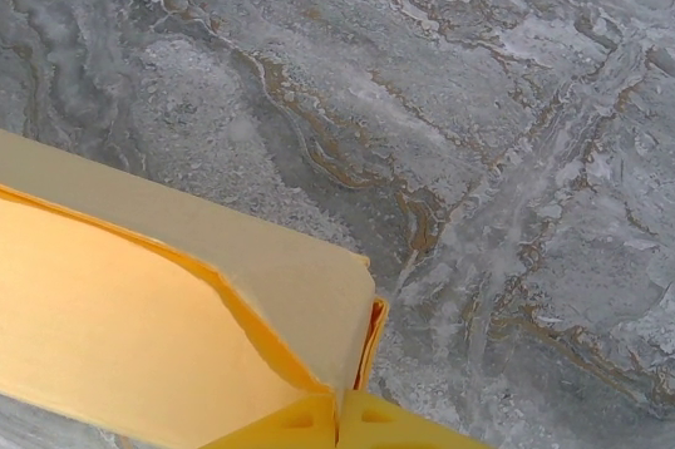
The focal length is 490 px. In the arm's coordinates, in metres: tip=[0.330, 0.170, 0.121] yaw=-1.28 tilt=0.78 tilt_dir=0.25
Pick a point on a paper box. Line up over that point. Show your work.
Paper box: at (90, 309)
Going straight down, the gripper lands at: (323, 413)
Gap right in the image ≈ -0.048 m
Gap up in the image ≈ 0.021 m
Image right, in the arm's axes = (cos(yaw), sin(yaw)) = (cos(-1.28), sin(-1.28)) = (0.287, -0.958)
Image up, in the arm's axes = (-sin(yaw), cos(yaw)) = (0.958, 0.287)
Move = gap right · image right + gap up · image up = -0.048 · (0.287, -0.958) + 0.021 · (0.958, 0.287) = (0.006, 0.052) m
Target = tip + move = (0.330, 0.170) + (0.006, 0.052) = (0.336, 0.222) m
Length of the move = √(0.006² + 0.052²) = 0.052 m
Lined up to begin with (within 0.02 m)? 0.052 ≥ 0.02, so no
